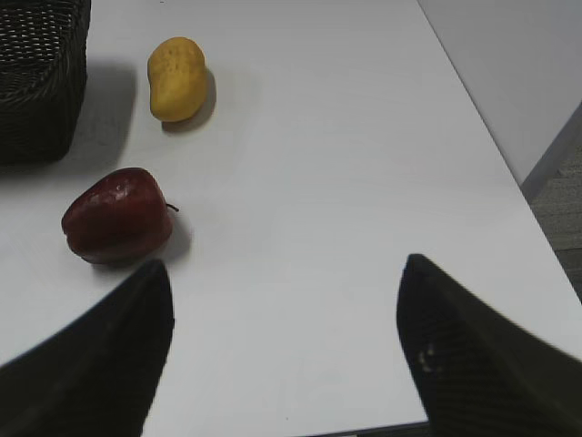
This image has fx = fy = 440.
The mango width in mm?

60

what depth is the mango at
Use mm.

447

